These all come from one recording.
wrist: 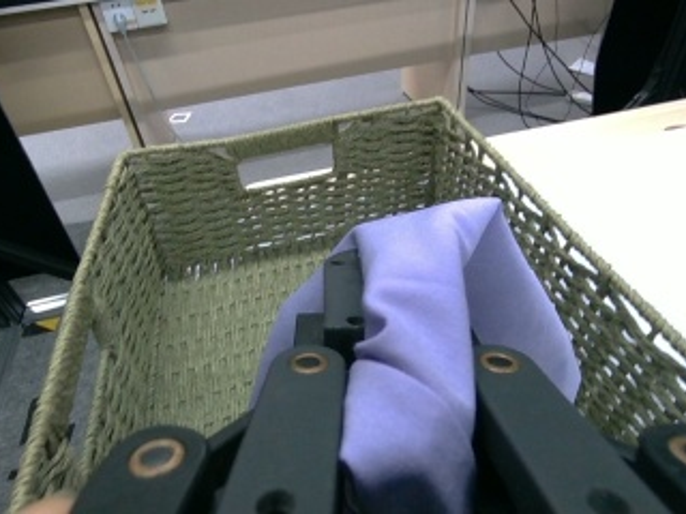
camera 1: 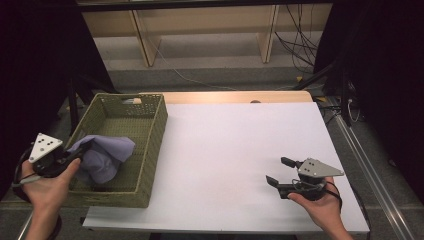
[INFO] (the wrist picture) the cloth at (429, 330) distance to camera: 7.6 cm
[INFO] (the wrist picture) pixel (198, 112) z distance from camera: 232.3 cm
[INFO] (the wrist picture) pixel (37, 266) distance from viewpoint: 122.4 cm
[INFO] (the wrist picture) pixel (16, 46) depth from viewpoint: 133.5 cm
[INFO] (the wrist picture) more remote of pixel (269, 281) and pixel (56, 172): pixel (56, 172)
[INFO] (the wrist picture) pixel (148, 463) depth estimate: 5.7 cm
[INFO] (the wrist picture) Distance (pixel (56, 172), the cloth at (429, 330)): 231.2 cm
